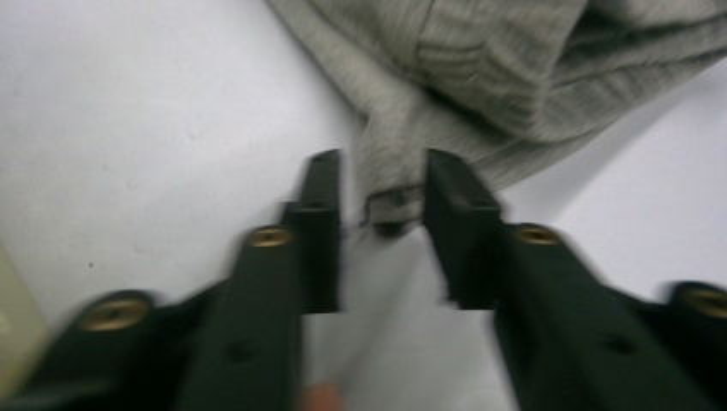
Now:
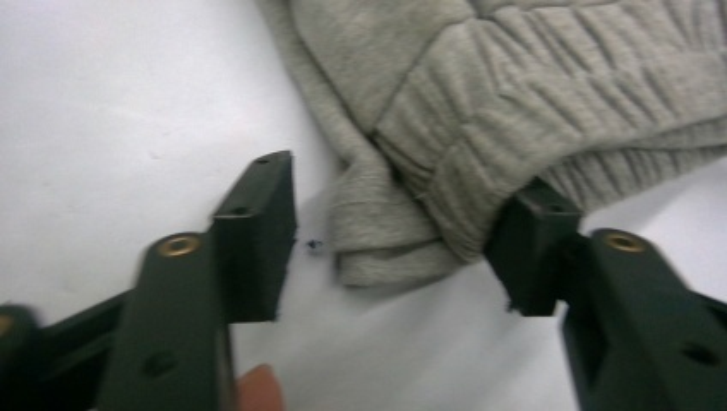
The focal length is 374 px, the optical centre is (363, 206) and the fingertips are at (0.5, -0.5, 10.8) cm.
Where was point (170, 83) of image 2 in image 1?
[195, 73]
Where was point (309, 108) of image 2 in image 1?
[326, 75]
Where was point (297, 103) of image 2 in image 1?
[312, 77]
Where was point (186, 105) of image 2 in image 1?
[212, 90]
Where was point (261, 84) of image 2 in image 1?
[277, 66]
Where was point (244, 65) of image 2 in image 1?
[258, 51]
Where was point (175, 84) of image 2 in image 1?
[200, 74]
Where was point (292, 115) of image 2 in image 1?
[309, 88]
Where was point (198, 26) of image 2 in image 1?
[207, 22]
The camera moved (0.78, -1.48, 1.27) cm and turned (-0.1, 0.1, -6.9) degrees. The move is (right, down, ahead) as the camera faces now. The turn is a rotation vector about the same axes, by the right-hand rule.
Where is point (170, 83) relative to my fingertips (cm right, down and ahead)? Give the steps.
In image 1: (195, 73)
Lens distortion: small
Corrected for the turn = (195, 73) rotated by (0.1, -0.1, 6.9) degrees = (211, 53)
Shift in x = 211 − 170 = 41 px
Pixels from centre = 211 − 363 = -152 px
Depth = (focal length × move right − pixels from centre × move ahead) ÷ shift = (374 × 0.78 − (-152) × 1.27) ÷ 41 = (291.72 − (-193.04)) ÷ 41 = 484.76 ÷ 41 = 11.8 cm
Right of the camera = (x − centre x) × depth ÷ focal length = (170 − 363) × 11.8 ÷ 374 = -6.1 cm
Down from the camera = (y − centre y) × depth ÷ focal length = (83 − 206) × 11.8 ÷ 374 = -3.9 cm
Offset = (right, down, depth) − fingertips = (-6.1, -3.9, 11.8) − (0.5, -0.5, 10.8) = (-6.6, -3.4, 1.0) cm
Between the fingers? no
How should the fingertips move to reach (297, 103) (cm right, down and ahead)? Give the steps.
In image 1: (312, 77)
Lens distortion: small
Corrected for the turn = (312, 77) rotated by (0.1, -0.1, 6.9) degrees = (327, 71)
Shift in y = 71 − 103 = -32 px
Pixels from centre = 71 − 206 = -135 px
Depth = (focal length × move down − pixels from centre × move ahead) ÷ shift = (374 × (-1.48) − (-135) × 1.27) ÷ (-32) = (-553.52 − (-171.45)) ÷ (-32) = -382.07 ÷ (-32) = 11.9 cm
Right of the camera = (x − centre x) × depth ÷ focal length = (297 − 363) × 11.9 ÷ 374 = -2.1 cm
Down from the camera = (y − centre y) × depth ÷ focal length = (103 − 206) × 11.9 ÷ 374 = -3.3 cm
Offset = (right, down, depth) − fingertips = (-2.1, -3.3, 11.9) − (0.5, -0.5, 10.8) = (-2.6, -2.8, 1.1) cm
Between the fingers? no
